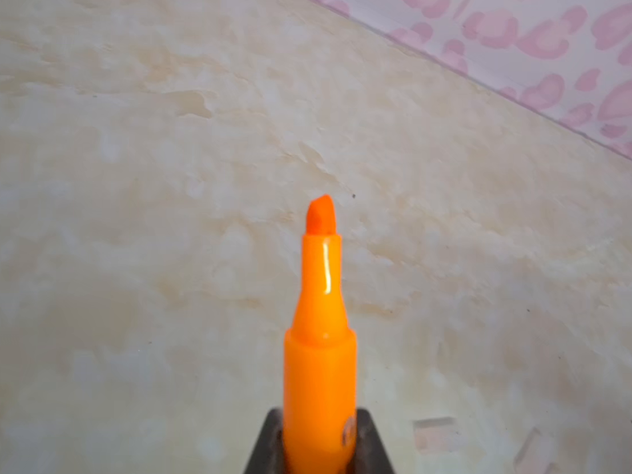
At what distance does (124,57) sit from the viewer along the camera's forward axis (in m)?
0.318

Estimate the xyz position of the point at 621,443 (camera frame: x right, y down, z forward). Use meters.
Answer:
(0.271, 0.170, 0.352)

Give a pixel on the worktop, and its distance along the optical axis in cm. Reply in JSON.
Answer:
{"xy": [79, 166], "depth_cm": 26.5}

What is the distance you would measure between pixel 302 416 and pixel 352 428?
10mm

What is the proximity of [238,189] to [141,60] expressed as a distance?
140 mm

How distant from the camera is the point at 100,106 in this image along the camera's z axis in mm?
290

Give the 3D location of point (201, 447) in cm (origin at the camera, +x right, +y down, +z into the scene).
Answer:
(-6.6, 11.2, 22.7)

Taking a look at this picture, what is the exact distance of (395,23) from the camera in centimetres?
50.8

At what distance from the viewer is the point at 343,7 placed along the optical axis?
494 mm

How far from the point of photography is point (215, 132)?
1.054 ft

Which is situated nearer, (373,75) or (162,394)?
(162,394)

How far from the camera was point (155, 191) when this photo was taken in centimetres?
27.9

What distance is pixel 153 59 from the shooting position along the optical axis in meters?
0.329

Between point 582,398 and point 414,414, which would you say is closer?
point 414,414

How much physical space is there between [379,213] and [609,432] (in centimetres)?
27.2

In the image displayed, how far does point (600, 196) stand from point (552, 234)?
0.147 metres

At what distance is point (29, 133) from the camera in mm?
261
